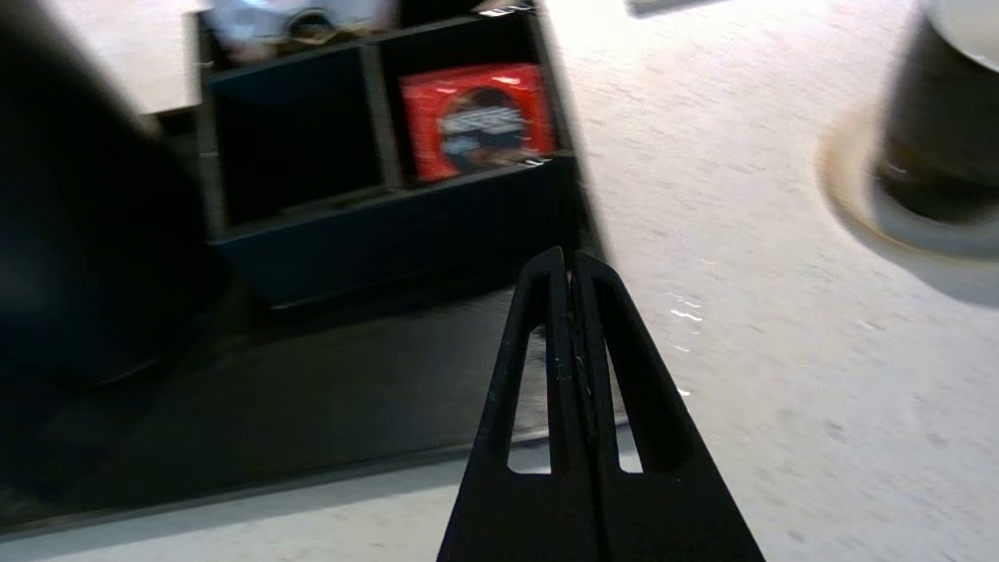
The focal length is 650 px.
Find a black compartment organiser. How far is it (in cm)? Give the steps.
Location: (327, 225)
Edges: (201, 175), (558, 94)
Span in pixels = √((558 - 201)² + (175 - 94)²) = 366 px
Physical span ≈ 16.5 cm
Depth = focal length · physical span / span in pixels = 650 · 16.5 / 366 = 29.3 cm
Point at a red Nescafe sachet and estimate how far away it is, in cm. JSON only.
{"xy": [478, 115], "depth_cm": 31.1}
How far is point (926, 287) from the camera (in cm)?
30.2
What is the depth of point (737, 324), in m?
0.303
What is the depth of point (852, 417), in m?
0.277
